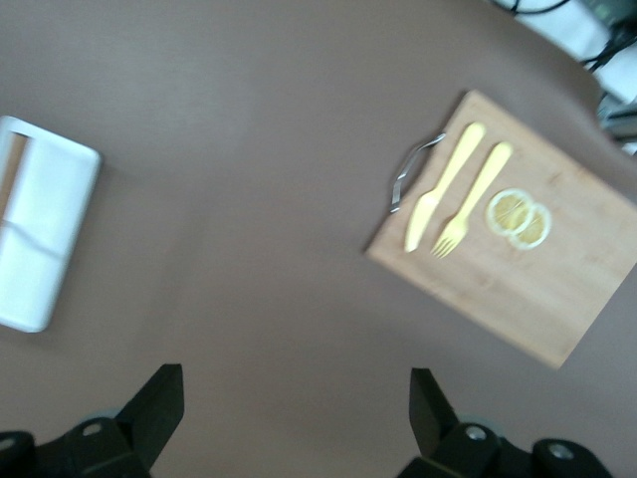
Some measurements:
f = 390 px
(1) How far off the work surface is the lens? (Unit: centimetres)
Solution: approximately 48.5 centimetres
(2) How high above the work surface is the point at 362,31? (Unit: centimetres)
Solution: approximately 0.0 centimetres
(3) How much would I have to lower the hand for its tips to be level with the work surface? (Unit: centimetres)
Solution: approximately 33.4 centimetres
